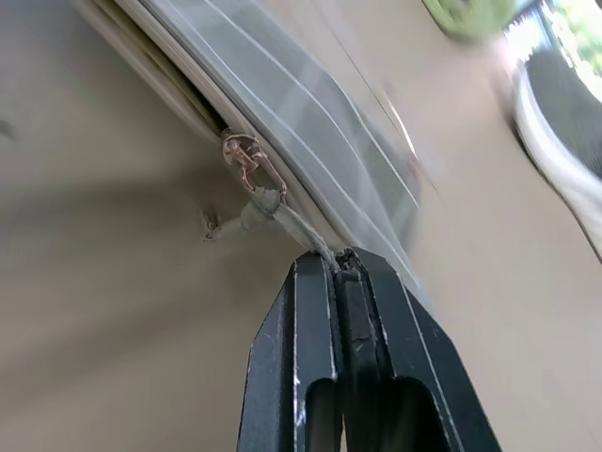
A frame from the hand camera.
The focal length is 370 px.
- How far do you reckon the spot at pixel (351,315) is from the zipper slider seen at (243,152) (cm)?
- 4.9 cm
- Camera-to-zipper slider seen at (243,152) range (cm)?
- 9.2 cm
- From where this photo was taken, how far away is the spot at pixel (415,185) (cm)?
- 22.5 cm
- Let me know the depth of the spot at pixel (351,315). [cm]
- 6.7 cm
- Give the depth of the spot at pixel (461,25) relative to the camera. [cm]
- 36.8 cm
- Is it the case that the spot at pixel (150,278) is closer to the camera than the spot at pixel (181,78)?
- no
